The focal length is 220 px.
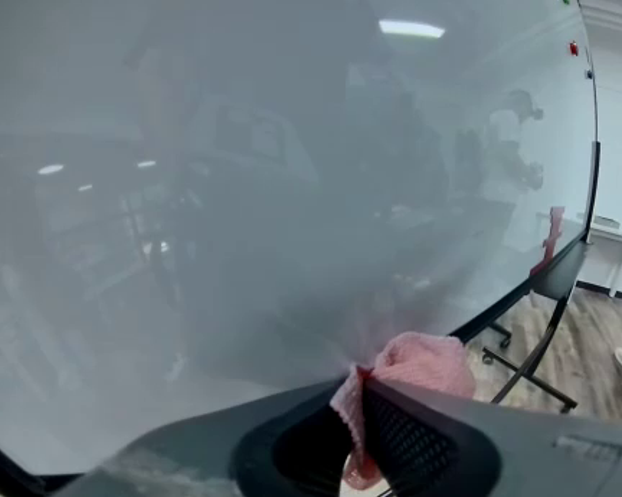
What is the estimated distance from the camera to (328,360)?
109mm

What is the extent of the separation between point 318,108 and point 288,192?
4.2 centimetres

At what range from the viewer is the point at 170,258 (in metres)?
0.091

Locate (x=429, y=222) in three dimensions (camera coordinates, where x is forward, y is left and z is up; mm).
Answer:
(119, -71, 17)

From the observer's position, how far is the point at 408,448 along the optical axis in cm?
5.7

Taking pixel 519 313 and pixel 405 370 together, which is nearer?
pixel 405 370

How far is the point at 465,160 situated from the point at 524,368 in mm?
1073

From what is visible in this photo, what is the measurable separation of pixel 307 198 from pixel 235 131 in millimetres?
43

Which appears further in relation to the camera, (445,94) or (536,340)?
(536,340)

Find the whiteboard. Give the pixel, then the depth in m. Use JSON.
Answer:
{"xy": [246, 141], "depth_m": 0.092}

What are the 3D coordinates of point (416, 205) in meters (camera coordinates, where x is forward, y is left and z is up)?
(0.115, -0.061, 0.026)

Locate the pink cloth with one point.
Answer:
[411,363]

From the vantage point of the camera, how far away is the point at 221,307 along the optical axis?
0.332 feet

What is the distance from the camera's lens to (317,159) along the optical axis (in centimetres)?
10.3

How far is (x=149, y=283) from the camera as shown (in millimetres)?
90

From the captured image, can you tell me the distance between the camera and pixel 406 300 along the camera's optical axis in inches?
4.69

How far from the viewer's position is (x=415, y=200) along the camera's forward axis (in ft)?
0.377

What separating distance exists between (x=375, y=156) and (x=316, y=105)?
0.129 ft

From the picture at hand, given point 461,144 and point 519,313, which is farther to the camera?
point 519,313
